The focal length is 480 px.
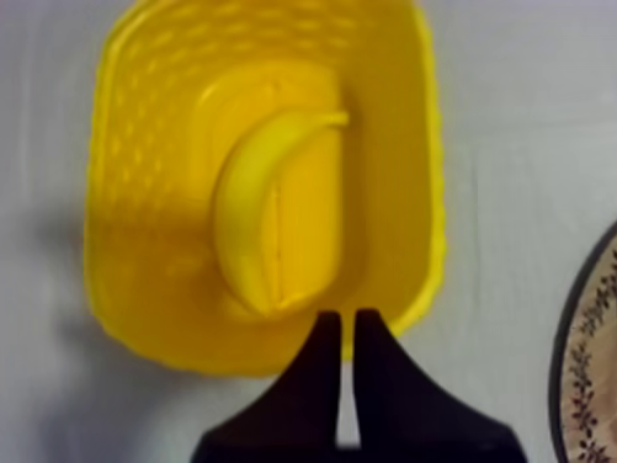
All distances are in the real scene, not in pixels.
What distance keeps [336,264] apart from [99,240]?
158mm

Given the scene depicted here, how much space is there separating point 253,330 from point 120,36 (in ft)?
0.618

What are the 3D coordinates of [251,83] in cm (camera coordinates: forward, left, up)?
(33.7, 4.2, 10.9)

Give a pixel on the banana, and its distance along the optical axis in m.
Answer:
[243, 205], 0.316 m

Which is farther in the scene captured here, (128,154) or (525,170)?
(525,170)

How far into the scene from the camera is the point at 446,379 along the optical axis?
0.329 metres

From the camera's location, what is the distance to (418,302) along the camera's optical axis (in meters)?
0.221

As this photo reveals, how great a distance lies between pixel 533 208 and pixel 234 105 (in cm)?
24.0

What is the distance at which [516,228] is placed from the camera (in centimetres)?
33.8

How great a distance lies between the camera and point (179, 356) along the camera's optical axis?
225 millimetres

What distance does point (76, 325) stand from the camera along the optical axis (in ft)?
1.081

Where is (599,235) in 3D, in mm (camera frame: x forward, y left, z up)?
(336, -236, -3)

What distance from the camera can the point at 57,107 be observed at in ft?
1.127

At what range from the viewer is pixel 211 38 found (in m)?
0.296

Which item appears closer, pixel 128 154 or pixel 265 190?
pixel 128 154

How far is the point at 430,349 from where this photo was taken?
13.02 inches

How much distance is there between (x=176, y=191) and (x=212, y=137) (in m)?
0.048

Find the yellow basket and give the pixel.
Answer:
(142, 185)

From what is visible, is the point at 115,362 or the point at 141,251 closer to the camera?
the point at 141,251
